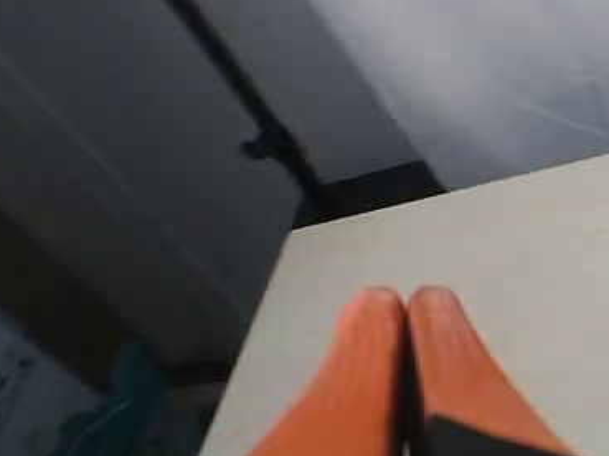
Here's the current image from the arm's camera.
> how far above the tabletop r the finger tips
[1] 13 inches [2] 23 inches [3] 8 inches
[1] 13 inches
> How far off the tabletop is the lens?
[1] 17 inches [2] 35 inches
[1] 17 inches
